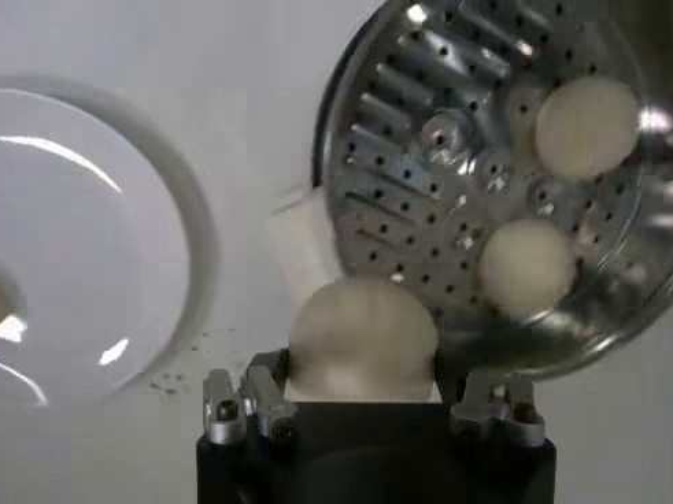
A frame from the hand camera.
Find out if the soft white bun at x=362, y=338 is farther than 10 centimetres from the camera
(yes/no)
Yes
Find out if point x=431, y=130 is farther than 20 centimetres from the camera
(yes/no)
Yes
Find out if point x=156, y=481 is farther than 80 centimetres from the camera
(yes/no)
No
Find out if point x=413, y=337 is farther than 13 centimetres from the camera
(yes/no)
Yes
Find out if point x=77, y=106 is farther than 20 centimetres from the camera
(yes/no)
Yes
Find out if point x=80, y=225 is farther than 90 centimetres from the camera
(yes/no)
No
